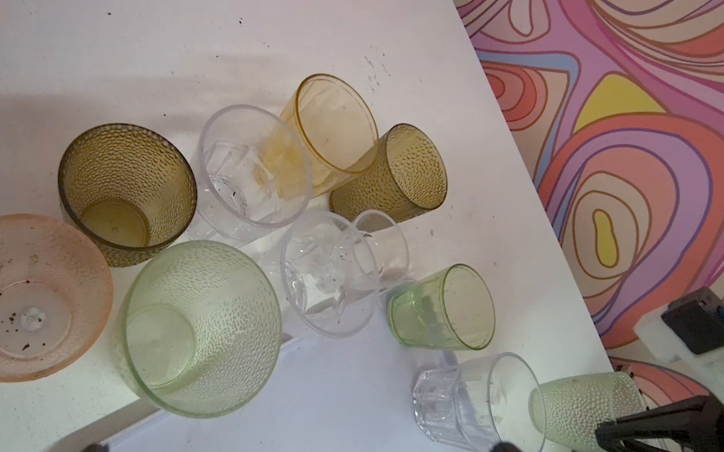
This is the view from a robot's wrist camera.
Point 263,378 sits 18.6 cm from the camera.
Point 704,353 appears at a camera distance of 29.8 cm.
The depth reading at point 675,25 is 63.2 cm.
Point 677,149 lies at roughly 65.1 cm from the camera.
